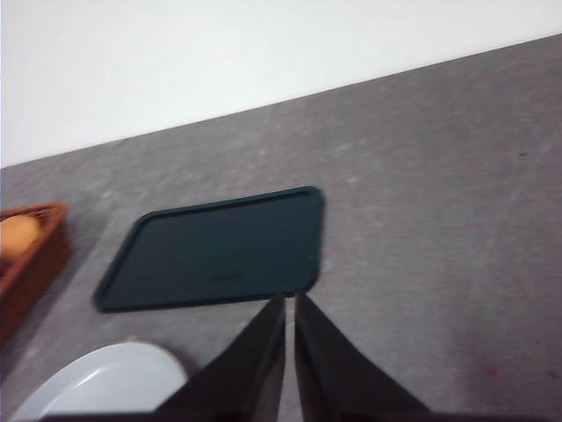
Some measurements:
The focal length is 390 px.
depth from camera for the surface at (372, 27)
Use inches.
24.7 inches.
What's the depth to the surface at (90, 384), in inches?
14.4 inches.
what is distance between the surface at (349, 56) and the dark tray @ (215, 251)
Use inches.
16.1 inches.
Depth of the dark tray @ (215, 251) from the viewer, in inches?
17.9 inches.
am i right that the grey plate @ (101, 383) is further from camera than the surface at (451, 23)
No.
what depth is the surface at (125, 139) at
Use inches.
31.8 inches.
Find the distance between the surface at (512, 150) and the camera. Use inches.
17.3 inches.
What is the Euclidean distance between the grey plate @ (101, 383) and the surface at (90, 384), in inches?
0.4 inches.
